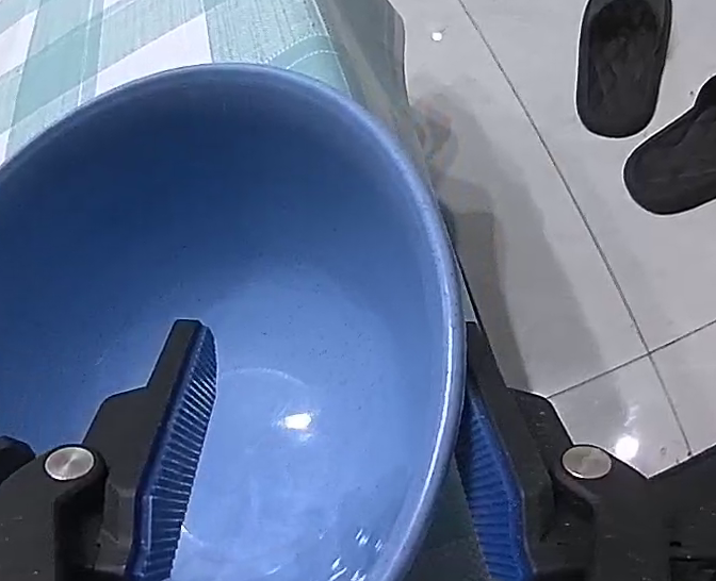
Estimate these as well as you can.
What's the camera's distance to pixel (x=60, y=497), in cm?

approximately 7.4 centimetres

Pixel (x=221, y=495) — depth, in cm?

approximately 17.3 centimetres

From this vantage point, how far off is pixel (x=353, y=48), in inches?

approximately 12.6 inches

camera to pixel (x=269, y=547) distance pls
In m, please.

approximately 0.159 metres

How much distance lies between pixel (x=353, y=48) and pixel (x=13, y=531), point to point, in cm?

approximately 29.9 centimetres

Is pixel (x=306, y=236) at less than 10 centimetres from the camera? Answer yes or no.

no

